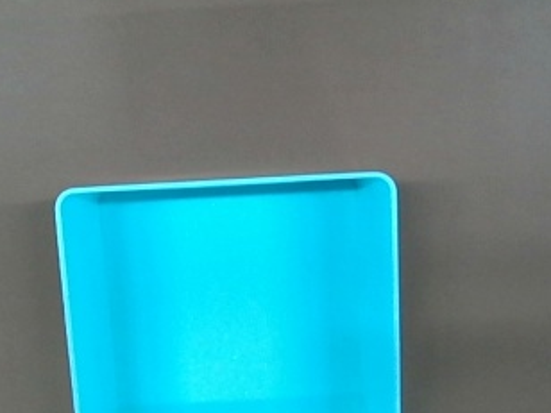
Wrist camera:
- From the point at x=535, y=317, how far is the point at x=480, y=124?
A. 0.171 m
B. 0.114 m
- A
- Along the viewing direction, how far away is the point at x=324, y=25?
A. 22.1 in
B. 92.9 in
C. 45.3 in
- A
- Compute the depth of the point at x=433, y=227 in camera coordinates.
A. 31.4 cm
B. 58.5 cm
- B
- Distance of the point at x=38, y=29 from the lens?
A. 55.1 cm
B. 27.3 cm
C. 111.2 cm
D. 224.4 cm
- A
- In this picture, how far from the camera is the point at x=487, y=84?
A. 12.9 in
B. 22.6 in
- B
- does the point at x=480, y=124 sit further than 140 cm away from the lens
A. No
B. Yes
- A
